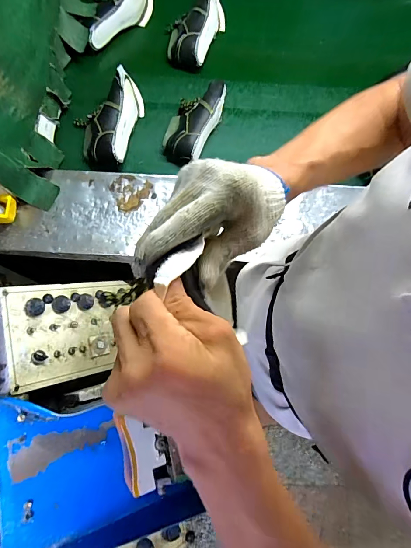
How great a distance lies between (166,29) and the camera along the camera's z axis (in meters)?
1.011

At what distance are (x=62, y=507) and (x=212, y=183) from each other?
63.5cm

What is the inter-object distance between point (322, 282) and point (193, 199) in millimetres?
168

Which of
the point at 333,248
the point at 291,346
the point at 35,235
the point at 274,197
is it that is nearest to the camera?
the point at 274,197

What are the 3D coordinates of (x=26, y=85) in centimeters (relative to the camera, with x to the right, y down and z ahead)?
(-43.5, -46.2, 76.5)

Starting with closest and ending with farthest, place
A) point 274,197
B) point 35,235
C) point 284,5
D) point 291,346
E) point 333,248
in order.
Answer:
point 274,197
point 333,248
point 291,346
point 35,235
point 284,5

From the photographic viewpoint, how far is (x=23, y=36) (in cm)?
75.6

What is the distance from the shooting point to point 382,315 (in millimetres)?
255

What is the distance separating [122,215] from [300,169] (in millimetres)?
612

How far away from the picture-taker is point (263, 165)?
33.7 centimetres

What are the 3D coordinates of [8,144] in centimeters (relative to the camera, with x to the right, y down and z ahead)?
(-45.5, -30.5, 73.3)

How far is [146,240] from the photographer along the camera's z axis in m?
0.256

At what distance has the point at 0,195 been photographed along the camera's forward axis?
30.69 inches

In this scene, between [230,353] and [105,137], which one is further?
[105,137]

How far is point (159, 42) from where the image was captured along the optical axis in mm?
1021

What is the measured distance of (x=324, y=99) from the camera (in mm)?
1004

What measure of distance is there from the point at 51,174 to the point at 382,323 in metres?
0.857

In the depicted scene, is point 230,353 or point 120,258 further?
point 120,258

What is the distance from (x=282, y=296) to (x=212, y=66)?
92.8cm

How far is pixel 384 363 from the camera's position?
0.251 metres

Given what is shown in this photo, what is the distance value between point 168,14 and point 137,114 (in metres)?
0.380

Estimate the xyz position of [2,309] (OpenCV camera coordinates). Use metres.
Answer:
(-0.423, 0.067, 0.674)

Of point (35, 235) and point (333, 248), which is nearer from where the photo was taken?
point (333, 248)
